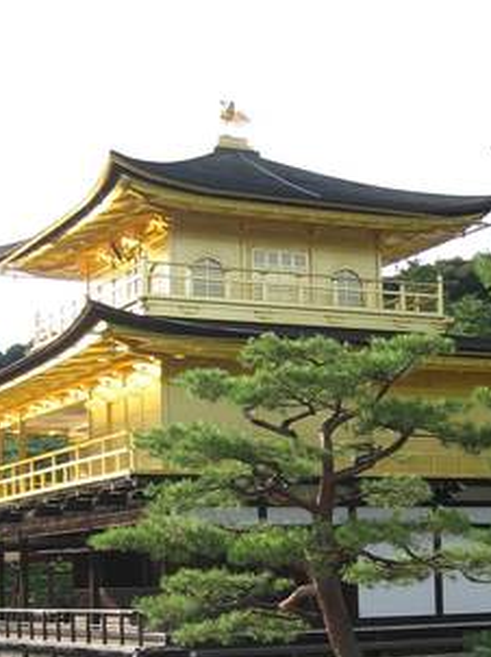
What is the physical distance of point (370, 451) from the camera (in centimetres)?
1190

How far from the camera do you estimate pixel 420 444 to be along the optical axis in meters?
21.5

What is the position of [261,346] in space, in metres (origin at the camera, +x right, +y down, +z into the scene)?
(0.14, 0.16, 11.18)

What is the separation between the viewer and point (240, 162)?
25.4 meters

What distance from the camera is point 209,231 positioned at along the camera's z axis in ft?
75.9

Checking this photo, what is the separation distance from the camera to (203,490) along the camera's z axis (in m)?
10.7

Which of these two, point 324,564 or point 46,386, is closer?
point 324,564

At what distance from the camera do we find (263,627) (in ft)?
35.5

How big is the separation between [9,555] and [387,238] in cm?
1189

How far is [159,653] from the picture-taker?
17.8 m

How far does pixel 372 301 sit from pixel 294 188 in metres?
2.41

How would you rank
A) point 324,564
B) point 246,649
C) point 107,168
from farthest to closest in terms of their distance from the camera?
point 107,168, point 246,649, point 324,564

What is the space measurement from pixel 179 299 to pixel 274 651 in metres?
6.21

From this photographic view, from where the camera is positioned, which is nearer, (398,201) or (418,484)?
(418,484)

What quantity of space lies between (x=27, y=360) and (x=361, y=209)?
631 centimetres

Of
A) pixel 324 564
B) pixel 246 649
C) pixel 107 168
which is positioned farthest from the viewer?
pixel 107 168

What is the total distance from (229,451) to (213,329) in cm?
922

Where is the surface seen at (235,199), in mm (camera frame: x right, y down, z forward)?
(-157, -2115, 22495)

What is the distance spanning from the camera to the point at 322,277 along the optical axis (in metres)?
23.7

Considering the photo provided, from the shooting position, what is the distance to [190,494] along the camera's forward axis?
10687mm

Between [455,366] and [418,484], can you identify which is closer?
[418,484]

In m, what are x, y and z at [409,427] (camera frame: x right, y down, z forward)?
(1.35, 0.81, 11.02)

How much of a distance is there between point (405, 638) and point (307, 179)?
9.73m
